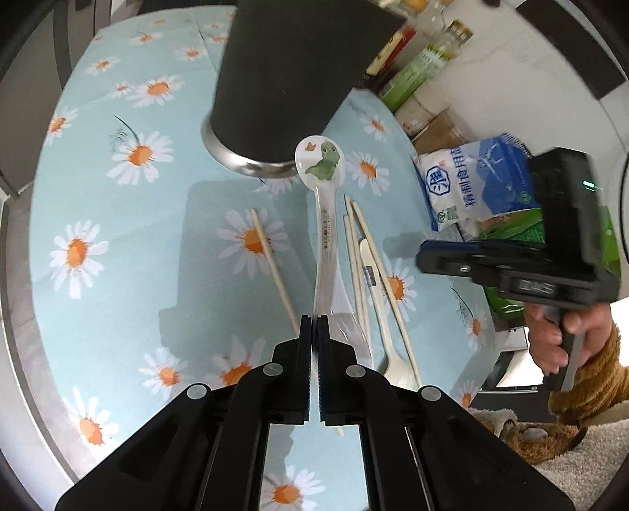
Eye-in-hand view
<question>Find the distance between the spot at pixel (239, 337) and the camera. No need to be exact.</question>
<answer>It's roughly 16 cm from the lens.</answer>
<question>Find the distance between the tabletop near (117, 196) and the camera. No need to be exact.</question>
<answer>It's roughly 14 cm from the lens.</answer>
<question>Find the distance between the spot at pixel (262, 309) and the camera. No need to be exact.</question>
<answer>It's roughly 17 cm from the lens.</answer>
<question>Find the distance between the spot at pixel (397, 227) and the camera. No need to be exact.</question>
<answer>It's roughly 25 cm from the lens.</answer>
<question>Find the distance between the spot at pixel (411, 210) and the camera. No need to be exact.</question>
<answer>It's roughly 27 cm from the lens.</answer>
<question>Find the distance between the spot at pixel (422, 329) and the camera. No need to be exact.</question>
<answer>It's roughly 22 cm from the lens.</answer>
